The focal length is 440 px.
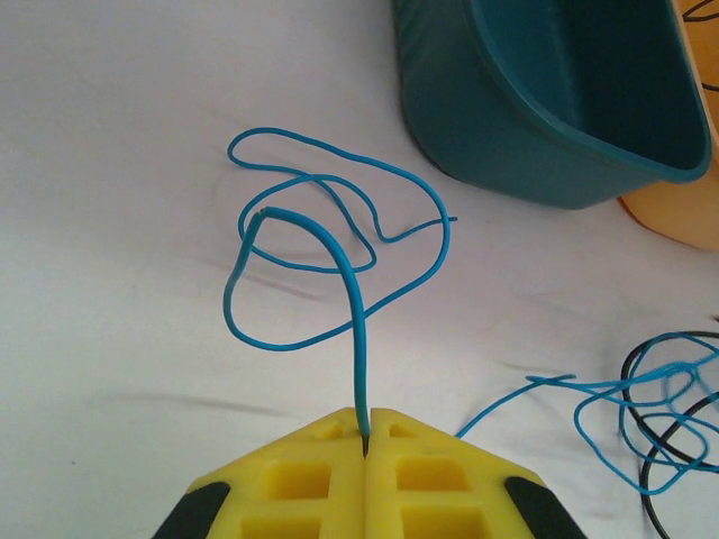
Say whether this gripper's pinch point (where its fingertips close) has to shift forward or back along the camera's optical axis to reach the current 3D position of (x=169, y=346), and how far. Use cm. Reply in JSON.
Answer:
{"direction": "forward", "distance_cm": 4.3}

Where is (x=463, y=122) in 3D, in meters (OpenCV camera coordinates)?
(0.043, -0.061, 0.184)

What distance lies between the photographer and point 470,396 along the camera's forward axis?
18.6 centimetres

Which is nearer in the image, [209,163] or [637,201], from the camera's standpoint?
[209,163]

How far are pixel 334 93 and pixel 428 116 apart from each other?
44 mm

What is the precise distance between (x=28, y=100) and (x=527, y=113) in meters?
0.167

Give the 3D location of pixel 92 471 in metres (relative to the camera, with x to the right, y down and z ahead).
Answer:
(-0.073, 0.055, 0.119)

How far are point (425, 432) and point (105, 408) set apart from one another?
96mm

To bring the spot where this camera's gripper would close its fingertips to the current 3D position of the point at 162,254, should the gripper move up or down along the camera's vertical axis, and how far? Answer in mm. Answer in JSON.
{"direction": "up", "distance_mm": 40}

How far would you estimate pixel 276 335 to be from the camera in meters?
0.154

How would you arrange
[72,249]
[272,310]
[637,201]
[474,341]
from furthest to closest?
[637,201] > [474,341] > [272,310] > [72,249]

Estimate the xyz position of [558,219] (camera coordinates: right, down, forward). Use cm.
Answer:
(11.4, -2.8, 25.2)

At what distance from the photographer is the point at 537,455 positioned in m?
0.194

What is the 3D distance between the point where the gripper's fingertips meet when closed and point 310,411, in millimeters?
63

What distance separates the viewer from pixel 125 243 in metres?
0.140

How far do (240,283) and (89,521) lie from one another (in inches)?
3.09

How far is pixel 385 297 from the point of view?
0.593ft

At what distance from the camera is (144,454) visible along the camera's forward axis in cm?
12.5

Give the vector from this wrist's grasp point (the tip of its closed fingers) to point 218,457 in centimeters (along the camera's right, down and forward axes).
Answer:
(-4.5, 2.3, 4.1)

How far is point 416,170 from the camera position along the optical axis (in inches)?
8.28

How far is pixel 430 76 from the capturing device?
0.189 meters

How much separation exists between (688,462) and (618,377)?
0.063 m

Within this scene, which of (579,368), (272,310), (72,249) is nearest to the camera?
(72,249)

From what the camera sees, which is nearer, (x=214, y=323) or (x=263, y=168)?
(x=214, y=323)

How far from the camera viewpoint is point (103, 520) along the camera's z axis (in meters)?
0.117

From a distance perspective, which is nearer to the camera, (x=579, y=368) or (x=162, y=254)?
(x=162, y=254)

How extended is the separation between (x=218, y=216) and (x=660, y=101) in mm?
249
